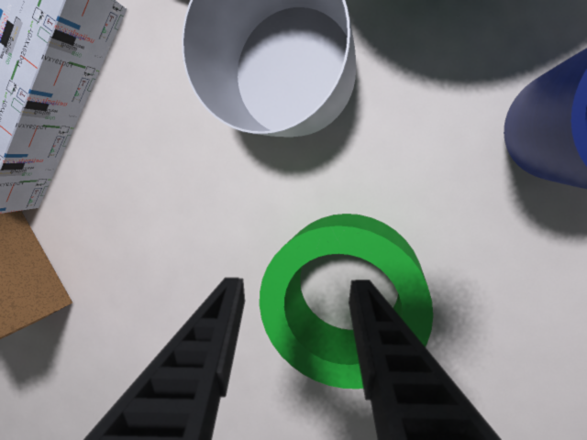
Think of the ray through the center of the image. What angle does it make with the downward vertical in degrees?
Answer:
Roughly 18 degrees
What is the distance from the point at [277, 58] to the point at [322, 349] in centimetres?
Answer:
Roughly 21cm
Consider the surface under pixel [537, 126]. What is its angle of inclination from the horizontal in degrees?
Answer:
Roughly 89 degrees
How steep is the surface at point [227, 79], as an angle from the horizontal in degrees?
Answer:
Roughly 87 degrees
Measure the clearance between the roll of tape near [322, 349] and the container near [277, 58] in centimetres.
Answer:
Roughly 6cm
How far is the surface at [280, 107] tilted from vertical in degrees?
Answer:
Roughly 90 degrees
